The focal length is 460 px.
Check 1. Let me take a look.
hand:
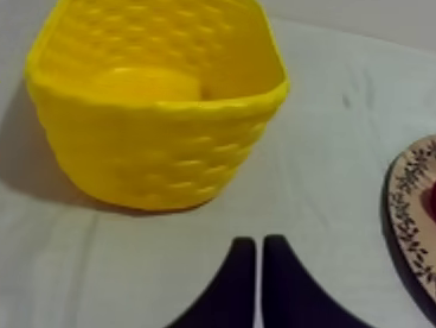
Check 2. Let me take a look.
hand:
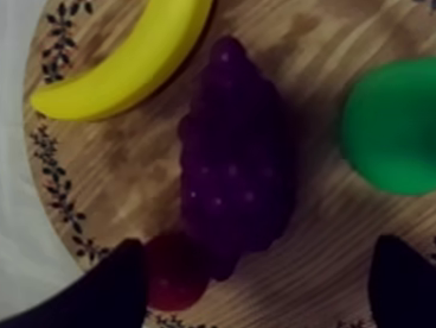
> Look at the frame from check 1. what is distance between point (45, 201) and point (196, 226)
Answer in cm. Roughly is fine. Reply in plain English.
Close to 12 centimetres.
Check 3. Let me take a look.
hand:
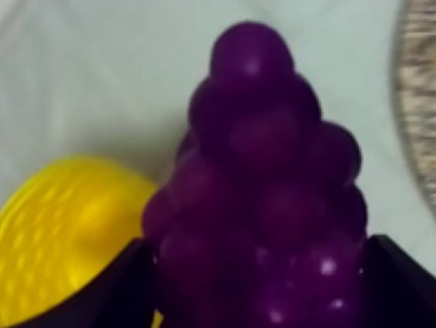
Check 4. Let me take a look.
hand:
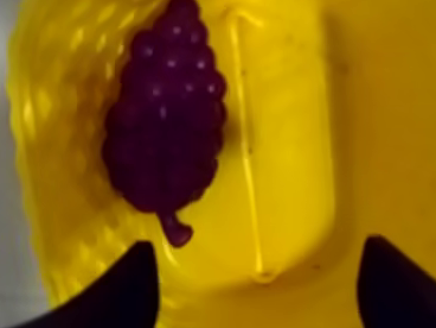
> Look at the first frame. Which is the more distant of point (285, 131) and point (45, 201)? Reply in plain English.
Point (285, 131) is more distant.
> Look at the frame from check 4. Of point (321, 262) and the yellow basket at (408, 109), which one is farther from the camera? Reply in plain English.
My answer is point (321, 262).
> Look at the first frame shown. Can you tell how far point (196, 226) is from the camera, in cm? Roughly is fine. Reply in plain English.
36 centimetres from the camera.
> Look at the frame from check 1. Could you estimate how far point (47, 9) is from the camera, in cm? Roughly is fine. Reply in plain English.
Around 59 centimetres.
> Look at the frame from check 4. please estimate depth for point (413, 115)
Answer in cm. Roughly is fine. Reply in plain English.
Close to 21 centimetres.
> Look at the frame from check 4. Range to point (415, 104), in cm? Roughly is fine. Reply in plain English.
Point (415, 104) sits about 20 centimetres away.
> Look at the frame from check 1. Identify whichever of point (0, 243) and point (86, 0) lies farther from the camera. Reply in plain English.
My answer is point (86, 0).
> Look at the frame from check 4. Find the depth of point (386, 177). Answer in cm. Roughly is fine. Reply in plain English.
That's 24 centimetres.
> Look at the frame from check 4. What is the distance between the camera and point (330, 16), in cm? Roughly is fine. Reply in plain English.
26 centimetres or so.
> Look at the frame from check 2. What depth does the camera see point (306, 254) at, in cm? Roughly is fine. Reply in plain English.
29 centimetres from the camera.
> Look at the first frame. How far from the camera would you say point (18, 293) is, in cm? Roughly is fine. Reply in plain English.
Maybe 29 centimetres.
